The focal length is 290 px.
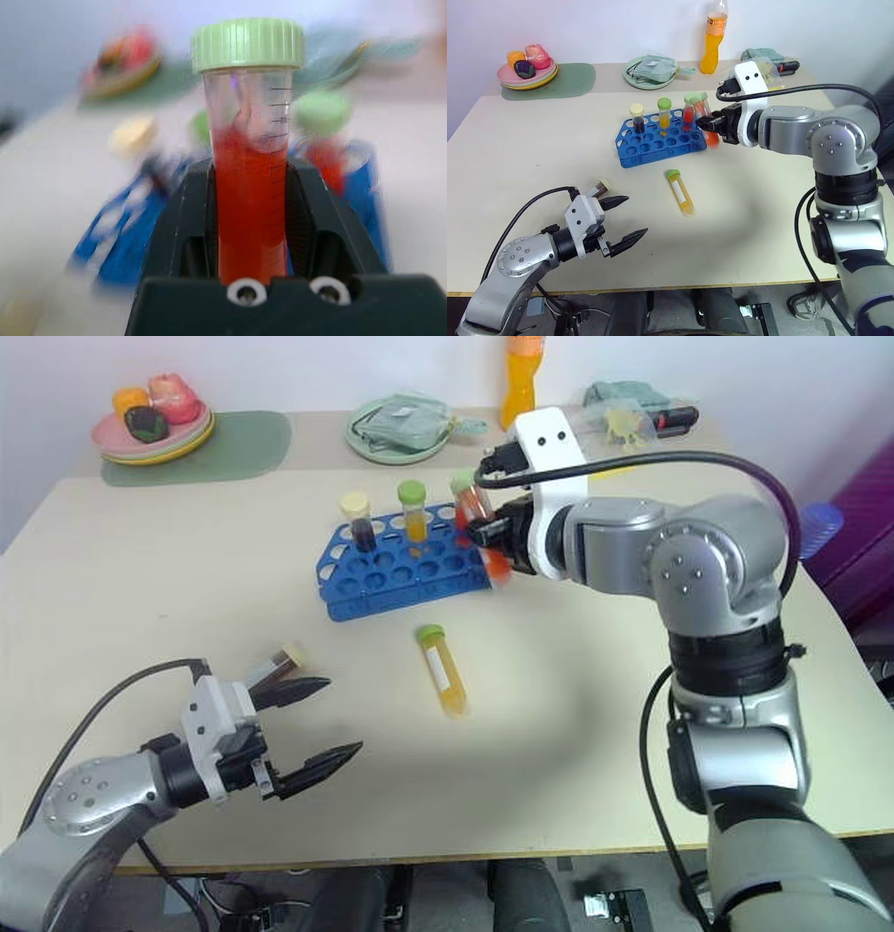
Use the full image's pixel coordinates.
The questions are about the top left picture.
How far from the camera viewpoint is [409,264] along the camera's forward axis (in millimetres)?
200

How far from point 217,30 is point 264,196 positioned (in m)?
0.05

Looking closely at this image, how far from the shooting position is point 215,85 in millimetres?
77

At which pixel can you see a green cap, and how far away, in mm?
(247, 46), 69 mm

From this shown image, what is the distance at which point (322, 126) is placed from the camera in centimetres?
16.4

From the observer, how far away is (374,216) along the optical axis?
7.95 inches

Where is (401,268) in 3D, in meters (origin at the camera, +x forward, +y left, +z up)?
(0.199, -0.123, -0.069)

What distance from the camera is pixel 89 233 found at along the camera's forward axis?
260 millimetres

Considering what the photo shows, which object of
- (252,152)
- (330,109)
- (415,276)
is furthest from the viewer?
(330,109)

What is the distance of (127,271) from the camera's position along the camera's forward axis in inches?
9.07

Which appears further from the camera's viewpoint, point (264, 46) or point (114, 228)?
point (114, 228)

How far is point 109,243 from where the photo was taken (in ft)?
0.82

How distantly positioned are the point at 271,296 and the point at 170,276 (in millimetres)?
22

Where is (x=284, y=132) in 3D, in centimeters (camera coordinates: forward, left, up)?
(8.3, -1.8, 1.0)

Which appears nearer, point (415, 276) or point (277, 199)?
point (415, 276)

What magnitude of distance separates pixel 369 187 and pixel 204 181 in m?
0.18

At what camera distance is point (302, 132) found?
0.17 m

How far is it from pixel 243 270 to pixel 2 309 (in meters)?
0.29
